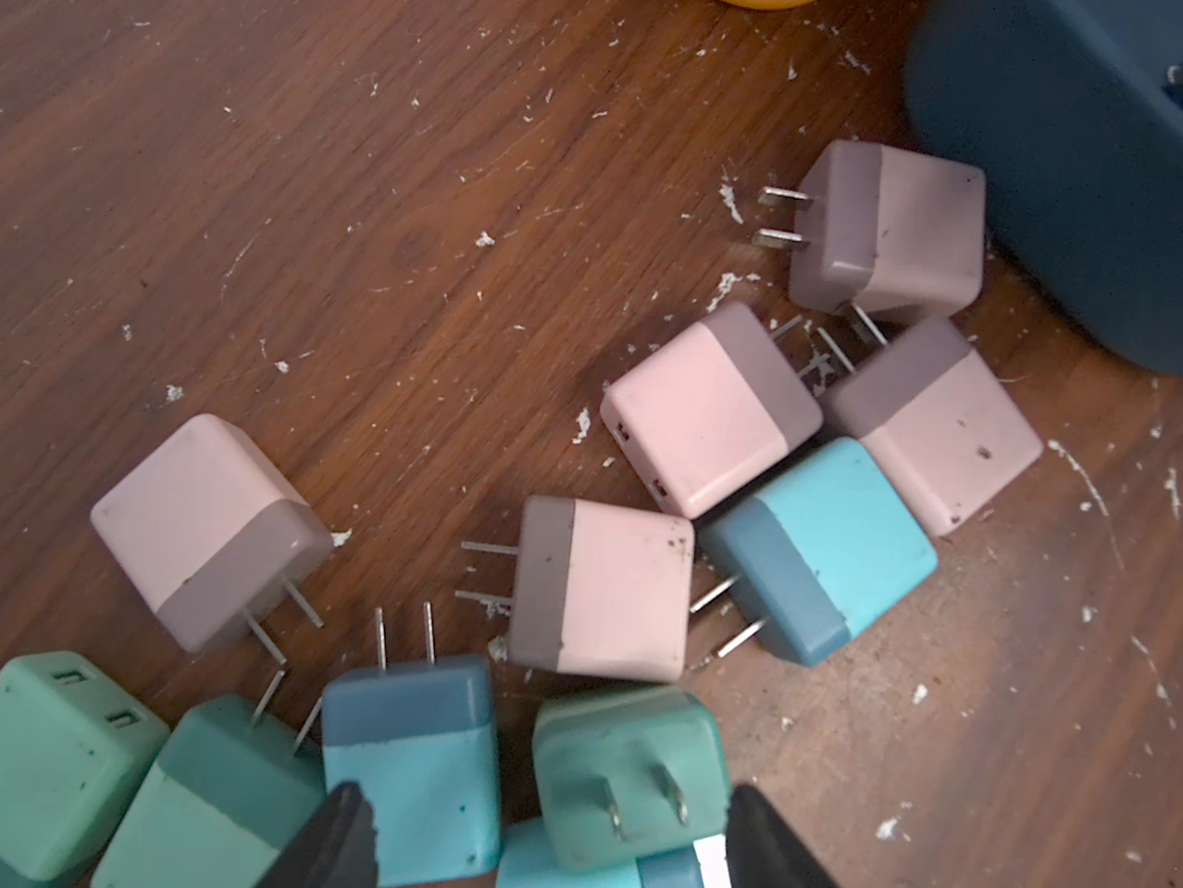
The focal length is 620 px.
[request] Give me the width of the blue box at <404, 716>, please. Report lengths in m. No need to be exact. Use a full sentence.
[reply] The span of the blue box at <404, 716> from edge to edge is 0.04 meters.
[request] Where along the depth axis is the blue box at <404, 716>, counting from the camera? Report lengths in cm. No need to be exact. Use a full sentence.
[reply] The estimated depth of the blue box at <404, 716> from the camera is 15 centimeters.
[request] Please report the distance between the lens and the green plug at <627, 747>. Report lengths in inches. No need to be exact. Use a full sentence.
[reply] The green plug at <627, 747> sits 5 inches from the camera.
